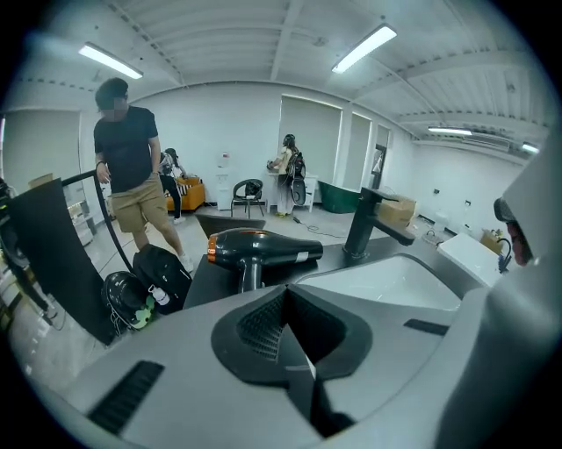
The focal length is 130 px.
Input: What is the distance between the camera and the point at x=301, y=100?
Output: 87.5 inches.
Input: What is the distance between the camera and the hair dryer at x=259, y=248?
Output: 8.6 inches.
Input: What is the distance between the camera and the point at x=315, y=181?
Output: 101.1 inches.
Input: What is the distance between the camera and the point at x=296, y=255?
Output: 9.8 inches.
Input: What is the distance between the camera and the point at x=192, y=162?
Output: 87.4 inches.
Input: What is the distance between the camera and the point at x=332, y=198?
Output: 106.7 inches.
